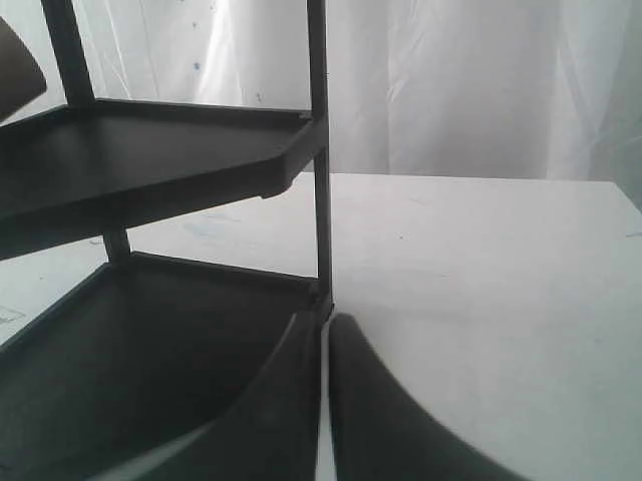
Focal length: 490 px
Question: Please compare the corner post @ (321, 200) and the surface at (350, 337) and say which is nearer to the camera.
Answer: surface at (350, 337)

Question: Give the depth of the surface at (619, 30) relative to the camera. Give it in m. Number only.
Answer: 0.636

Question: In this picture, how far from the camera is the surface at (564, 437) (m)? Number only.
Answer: 0.327

